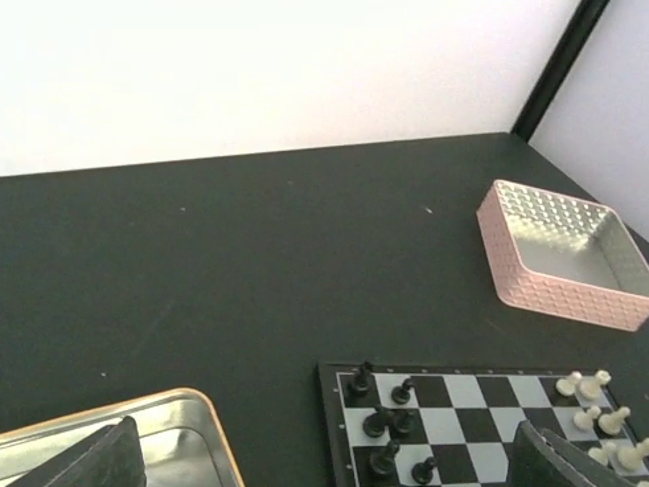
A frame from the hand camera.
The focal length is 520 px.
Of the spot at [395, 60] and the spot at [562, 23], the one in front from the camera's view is the spot at [395, 60].
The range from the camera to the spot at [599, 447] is 16.5 in.
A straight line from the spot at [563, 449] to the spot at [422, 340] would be 16.4 in long.
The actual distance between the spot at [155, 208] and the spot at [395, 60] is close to 14.8 in.
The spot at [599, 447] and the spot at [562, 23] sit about 25.8 in from each other.
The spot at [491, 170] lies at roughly 30.5 in from the camera.
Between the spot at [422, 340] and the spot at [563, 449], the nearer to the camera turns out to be the spot at [563, 449].
